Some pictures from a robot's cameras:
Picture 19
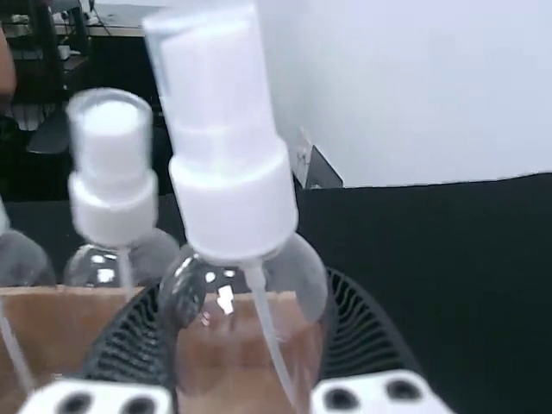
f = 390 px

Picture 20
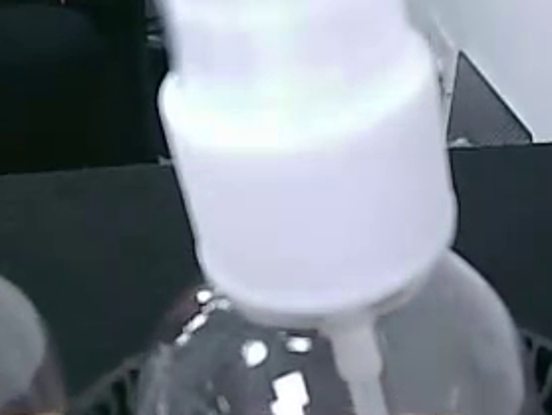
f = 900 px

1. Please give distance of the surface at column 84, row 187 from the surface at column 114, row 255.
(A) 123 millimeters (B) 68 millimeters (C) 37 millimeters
C
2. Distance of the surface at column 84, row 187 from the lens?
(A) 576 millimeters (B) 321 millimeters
B
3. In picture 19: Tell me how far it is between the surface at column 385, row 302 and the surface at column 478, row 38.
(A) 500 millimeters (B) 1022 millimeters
A
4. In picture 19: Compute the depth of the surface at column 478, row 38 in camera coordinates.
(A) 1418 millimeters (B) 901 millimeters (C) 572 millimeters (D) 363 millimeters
C
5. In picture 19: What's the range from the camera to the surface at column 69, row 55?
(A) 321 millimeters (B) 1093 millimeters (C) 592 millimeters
B
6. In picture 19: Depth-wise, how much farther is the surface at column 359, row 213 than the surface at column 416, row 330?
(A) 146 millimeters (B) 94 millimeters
B
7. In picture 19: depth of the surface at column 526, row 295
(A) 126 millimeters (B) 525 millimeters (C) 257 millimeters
C
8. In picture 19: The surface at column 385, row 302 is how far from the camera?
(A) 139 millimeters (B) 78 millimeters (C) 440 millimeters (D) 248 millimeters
D
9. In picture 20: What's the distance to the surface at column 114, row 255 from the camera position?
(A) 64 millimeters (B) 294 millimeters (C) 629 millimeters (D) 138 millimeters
B
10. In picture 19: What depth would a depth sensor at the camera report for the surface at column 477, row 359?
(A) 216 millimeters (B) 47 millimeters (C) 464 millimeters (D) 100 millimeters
A
